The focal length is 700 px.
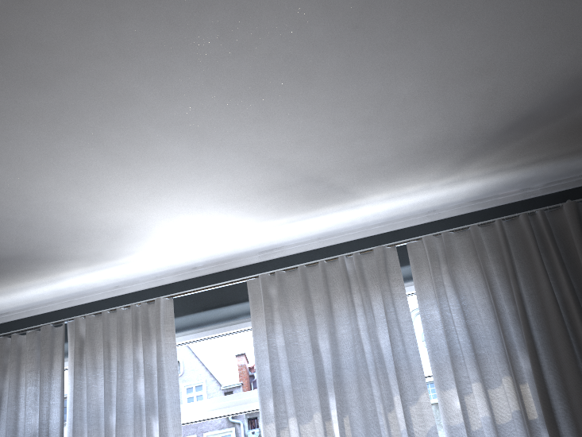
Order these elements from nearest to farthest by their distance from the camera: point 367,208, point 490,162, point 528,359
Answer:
1. point 528,359
2. point 490,162
3. point 367,208

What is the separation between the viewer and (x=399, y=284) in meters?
3.64

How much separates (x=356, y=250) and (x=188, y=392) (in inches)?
50.8

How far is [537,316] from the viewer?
338 centimetres

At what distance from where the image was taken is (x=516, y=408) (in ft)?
10.6

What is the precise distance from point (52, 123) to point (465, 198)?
2.18 meters

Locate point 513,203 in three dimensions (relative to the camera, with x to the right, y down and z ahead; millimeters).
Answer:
(1211, -79, 3844)

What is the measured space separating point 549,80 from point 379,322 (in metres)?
1.42

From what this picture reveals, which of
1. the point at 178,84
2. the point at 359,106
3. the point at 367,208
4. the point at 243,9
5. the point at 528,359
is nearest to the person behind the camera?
the point at 243,9

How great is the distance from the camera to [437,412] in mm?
3685

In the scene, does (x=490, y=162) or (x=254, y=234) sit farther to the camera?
(x=254, y=234)

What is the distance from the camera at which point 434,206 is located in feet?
12.8

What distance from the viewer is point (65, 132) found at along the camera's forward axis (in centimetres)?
289

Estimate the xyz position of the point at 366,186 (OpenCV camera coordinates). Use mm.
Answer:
(384, -163, 3597)

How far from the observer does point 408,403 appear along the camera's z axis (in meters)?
3.32

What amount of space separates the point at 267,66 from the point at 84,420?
2.25m

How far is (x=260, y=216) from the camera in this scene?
147 inches

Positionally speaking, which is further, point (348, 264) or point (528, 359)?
point (348, 264)

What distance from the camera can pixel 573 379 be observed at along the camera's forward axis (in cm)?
318

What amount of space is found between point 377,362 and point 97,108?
177 centimetres

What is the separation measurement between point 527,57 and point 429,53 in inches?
16.8

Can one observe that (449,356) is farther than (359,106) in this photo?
Yes

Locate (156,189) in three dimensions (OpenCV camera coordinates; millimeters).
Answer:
(-642, -138, 3369)
